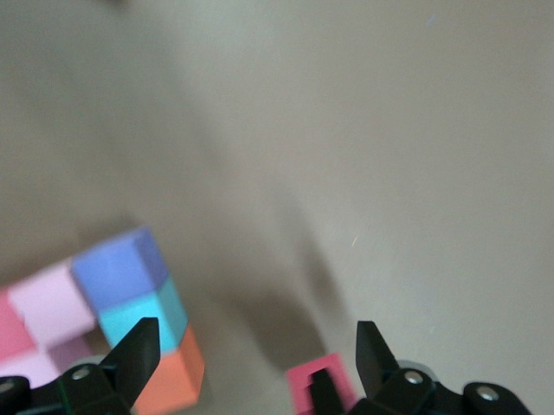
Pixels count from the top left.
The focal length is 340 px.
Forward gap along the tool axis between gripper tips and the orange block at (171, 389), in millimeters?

163 mm.

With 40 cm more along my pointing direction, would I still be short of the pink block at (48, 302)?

No.

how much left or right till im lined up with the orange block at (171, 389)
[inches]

3.9 in left.

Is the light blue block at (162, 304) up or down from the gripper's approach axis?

Down.

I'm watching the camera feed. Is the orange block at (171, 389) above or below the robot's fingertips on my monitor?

Below.

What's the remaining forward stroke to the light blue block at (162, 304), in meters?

0.167 m.

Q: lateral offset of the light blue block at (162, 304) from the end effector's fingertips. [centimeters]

10.8 cm left.

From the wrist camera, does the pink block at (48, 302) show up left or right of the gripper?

Left.

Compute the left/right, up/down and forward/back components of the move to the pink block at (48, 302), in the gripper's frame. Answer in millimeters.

210 mm left, 38 mm down and 150 mm forward.

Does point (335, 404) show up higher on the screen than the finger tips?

No.

